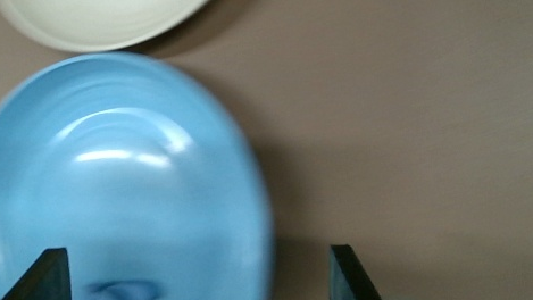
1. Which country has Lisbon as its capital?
Portugal
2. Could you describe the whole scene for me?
A shiny light blue plate sits on the left of a plain brown surface, with part of a white dish above it at the top edge. Two dark gripper fingers poke in from the bottom, and a small darker blue item lies at the plate's lower edge. The right side of the surface is empty.
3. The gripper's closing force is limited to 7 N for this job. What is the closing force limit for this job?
7 N
4. How far past the fingertips, in the pointing direction, is the blue plate at (x=203, y=159)? Report lengths in centimeters.
Roughly 8.5 cm.
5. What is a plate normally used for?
Serving and eating food
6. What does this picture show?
It shows a close, slightly blurry view of a blue plate and part of a white dish on a brown surface, with gripper tips at the bottom.
7. Homework: given the wrist camera view, must the robot's hand move up or down to point directly at the blue plate at (x=203, y=159)?
Up.
